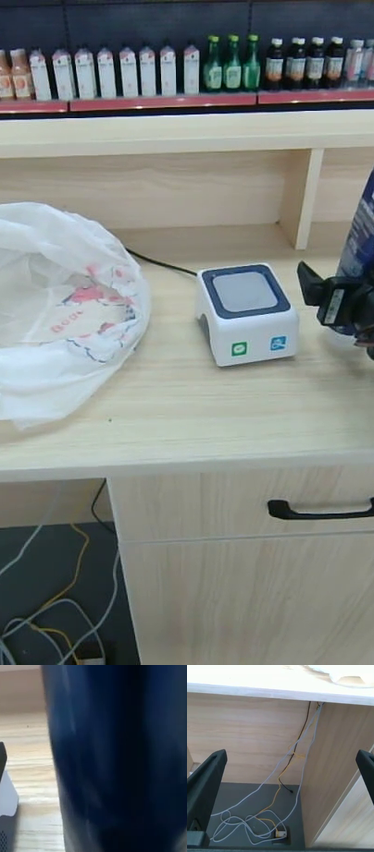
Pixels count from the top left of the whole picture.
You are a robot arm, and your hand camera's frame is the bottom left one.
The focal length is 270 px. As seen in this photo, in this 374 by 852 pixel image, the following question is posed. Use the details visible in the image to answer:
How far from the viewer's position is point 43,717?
1.026 ft

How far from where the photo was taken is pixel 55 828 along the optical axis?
19.4 centimetres

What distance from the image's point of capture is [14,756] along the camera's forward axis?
263 millimetres

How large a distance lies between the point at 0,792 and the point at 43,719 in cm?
15.4

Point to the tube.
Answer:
[126, 744]

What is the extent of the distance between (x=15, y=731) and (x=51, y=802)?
120mm

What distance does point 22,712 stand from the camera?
32.7 cm

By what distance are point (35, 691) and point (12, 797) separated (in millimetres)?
212

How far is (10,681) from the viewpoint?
397 millimetres

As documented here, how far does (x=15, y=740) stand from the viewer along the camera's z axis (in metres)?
0.28

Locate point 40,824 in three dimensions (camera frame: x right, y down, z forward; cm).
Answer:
(-4.0, 4.9, 19.8)

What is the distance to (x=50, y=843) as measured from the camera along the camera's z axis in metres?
0.18

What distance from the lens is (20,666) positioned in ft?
1.38

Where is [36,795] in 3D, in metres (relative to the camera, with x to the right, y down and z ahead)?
(-0.048, 0.031, 0.220)

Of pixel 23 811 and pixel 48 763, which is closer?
pixel 23 811

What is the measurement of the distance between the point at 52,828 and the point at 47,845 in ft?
0.04
